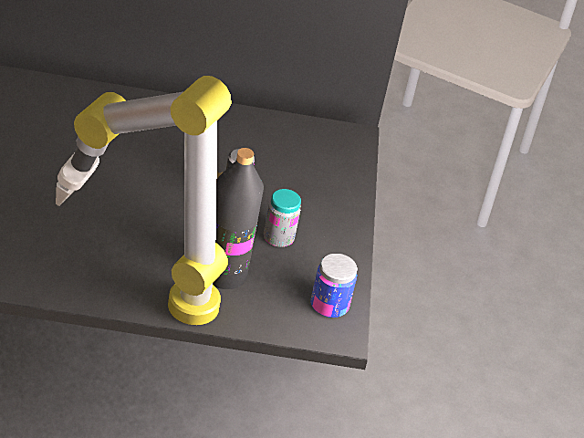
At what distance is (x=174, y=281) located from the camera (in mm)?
3133

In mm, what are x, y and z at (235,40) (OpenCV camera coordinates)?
(-123, -392, 3715)

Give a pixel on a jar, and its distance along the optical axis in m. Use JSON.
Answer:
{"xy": [334, 285], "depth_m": 3.185}

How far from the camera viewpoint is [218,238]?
3.18m

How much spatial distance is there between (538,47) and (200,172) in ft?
6.23

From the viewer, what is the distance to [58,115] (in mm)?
3563

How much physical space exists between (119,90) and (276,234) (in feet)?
1.82

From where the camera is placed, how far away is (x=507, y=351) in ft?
14.44

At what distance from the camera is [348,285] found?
10.470 feet

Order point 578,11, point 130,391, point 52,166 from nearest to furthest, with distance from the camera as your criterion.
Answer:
point 52,166 < point 130,391 < point 578,11

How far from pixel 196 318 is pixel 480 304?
4.979 ft

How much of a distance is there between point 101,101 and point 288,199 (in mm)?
461

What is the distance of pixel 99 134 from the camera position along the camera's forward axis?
3.04 m

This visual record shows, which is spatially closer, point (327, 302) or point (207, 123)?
point (207, 123)

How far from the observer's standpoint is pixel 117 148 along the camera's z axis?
3.52 meters

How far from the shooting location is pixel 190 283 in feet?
10.22

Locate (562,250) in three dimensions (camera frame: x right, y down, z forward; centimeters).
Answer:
(75.7, 8.8, 472.4)

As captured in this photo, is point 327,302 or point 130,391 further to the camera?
point 130,391
